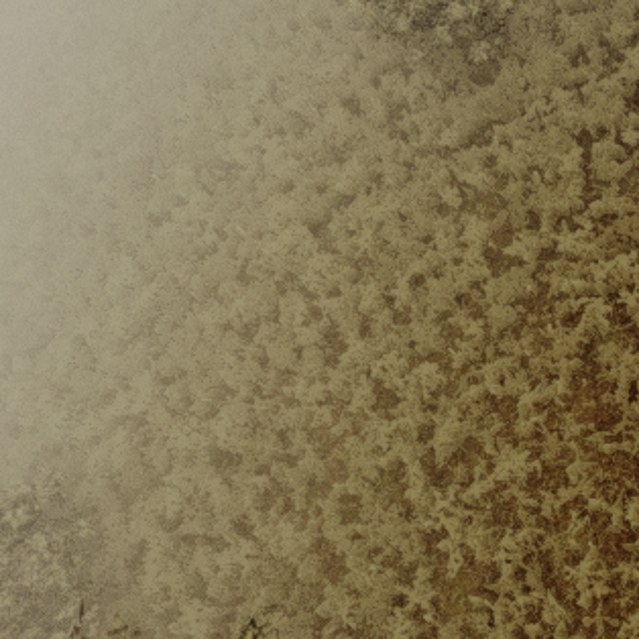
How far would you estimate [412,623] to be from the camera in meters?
7.93

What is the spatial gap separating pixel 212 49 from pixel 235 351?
7624 mm

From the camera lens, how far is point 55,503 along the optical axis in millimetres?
12280

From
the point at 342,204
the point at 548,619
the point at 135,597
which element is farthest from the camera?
the point at 342,204

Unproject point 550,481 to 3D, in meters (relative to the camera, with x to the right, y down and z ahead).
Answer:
(2.92, 2.03, 7.79)

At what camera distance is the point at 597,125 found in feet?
29.6

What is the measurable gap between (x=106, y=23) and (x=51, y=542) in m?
13.4

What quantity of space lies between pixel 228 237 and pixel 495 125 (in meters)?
5.51

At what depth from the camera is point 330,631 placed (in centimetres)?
859

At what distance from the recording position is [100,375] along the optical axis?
43.1 feet

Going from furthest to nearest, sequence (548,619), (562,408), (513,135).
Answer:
(513,135)
(562,408)
(548,619)

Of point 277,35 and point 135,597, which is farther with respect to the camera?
point 277,35

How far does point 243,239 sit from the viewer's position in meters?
12.9

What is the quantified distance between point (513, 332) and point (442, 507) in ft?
8.47

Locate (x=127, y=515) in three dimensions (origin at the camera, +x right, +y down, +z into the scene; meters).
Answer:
(-3.13, 3.33, 11.75)

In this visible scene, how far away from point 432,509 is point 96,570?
19.2ft

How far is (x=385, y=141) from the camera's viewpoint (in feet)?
36.6

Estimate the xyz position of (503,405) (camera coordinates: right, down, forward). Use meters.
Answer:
(2.53, 1.17, 8.52)

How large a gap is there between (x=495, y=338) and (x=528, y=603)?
11.4 feet

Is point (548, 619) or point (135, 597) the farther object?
point (135, 597)

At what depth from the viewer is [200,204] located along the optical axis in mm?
13339

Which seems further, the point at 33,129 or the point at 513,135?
the point at 33,129

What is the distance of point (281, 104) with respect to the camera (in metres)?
13.1
